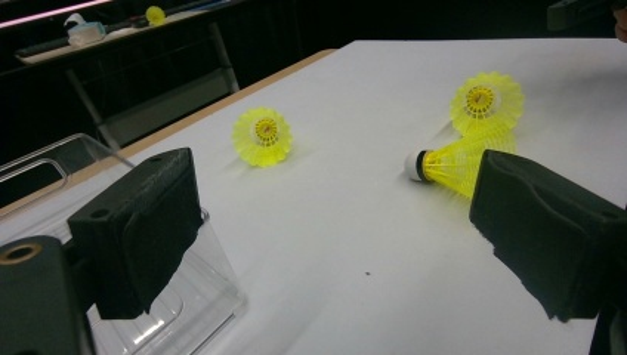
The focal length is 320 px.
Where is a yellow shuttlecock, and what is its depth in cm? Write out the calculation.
Position in the image: (262, 135)
Opposite edges: (248, 110), (275, 163)
Apparent size = sqrt((275 - 248)**2 + (163 - 110)**2) = 59 px
Real size ~ 6.4 cm
Distance from the camera = focal length * real size / apparent size = 320 * 6.4 / 59 = 34.7 cm
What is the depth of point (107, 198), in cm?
7.1
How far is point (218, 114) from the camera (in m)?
0.524
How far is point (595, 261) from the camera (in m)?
0.062
